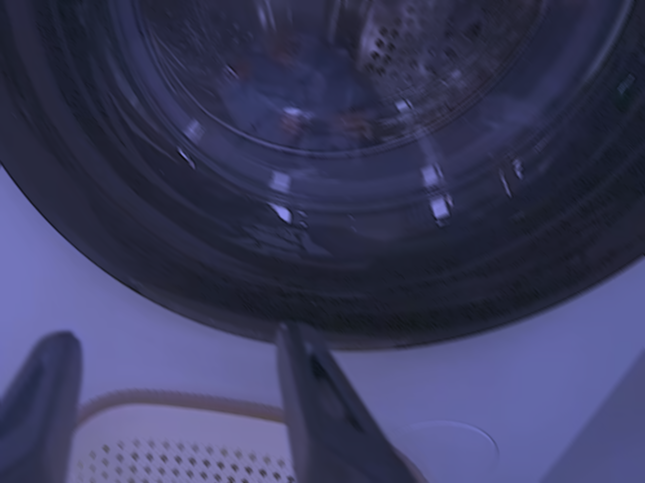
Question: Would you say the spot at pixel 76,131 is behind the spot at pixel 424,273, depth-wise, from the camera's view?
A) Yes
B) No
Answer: B

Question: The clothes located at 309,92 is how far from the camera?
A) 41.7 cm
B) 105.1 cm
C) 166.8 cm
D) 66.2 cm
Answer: A

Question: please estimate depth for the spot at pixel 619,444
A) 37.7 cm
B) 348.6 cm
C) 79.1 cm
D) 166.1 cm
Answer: C

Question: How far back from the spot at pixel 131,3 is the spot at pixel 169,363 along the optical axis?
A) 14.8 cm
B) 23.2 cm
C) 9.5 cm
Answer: A

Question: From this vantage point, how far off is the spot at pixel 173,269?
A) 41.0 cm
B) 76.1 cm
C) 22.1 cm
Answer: A

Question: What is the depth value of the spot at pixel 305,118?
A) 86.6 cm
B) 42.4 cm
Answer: B

